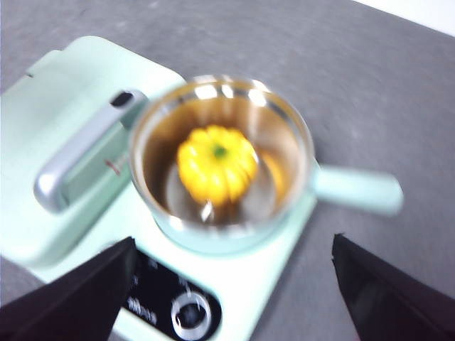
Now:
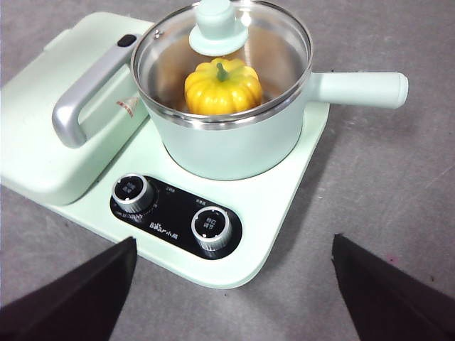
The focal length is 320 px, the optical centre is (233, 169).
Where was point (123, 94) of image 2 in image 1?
[113, 152]
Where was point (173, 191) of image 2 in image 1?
[156, 267]
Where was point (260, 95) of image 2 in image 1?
[254, 173]
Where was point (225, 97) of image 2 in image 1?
[219, 177]
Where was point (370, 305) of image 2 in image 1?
on the gripper
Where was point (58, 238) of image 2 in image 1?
[31, 287]
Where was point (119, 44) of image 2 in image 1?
[111, 103]
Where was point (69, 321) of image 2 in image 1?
on the gripper
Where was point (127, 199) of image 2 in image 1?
hidden
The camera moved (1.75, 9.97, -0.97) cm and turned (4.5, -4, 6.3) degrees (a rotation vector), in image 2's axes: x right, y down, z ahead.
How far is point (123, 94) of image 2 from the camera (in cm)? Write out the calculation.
In image 1: (113, 152)
Lens distortion: small
Without the rotation = (113, 152) rotated by (-4.5, 4, -6.3) degrees = (138, 189)
Disparity in y = 189 − 94 = 95 px
Pixels from centre = 189 − 169 = 20 px
Depth = (focal length × move down − pixels from centre × move ahead) ÷ disparity = (320 × 9.97 − 20 × (-0.97)) ÷ 95 = (3190.4 − (-19.4)) ÷ 95 = 3209.8 ÷ 95 = 33.8 cm
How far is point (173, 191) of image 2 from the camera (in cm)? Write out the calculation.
In image 1: (156, 267)
Lens distortion: small
Without the rotation = (156, 267) rotated by (-4.5, 4, -6.3) degrees = (190, 301)
Disparity in y = 301 − 191 = 110 px
Pixels from centre = 301 − 169 = 132 px
Depth = (focal length × move down − pixels from centre × move ahead) ÷ disparity = (320 × 9.97 − 132 × (-0.97)) ÷ 110 = (3190.4 − (-128.04)) ÷ 110 = 3318.44 ÷ 110 = 30.2 cm
